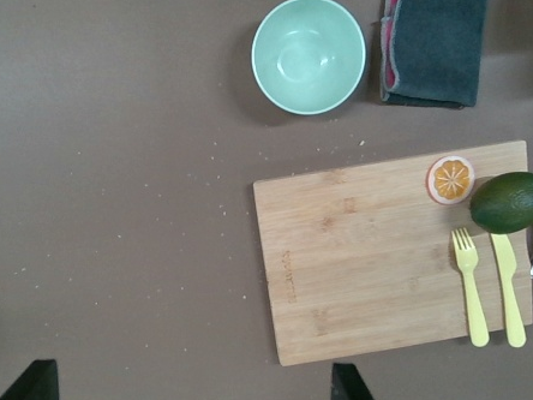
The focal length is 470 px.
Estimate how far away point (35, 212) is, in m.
0.56
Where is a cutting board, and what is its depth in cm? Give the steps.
Location: (364, 278)
Edge pixels: (388, 161), (416, 344)
Size in pixels = sqrt((416 - 388)**2 + (344 - 161)**2) = 185 px
Physical size ~ 23.6 cm
Distance = focal length * physical size / size in pixels = 470 * 23.6 / 185 = 60.0 cm
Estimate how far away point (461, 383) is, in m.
0.61
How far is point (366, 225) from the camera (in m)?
0.56
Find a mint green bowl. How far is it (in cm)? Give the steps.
Location: (307, 52)
Edge pixels: (267, 96), (350, 13)
Size in pixels = sqrt((350 - 267)**2 + (96 - 13)**2) = 117 px
Physical size ~ 11.9 cm
Distance = focal length * physical size / size in pixels = 470 * 11.9 / 117 = 47.8 cm
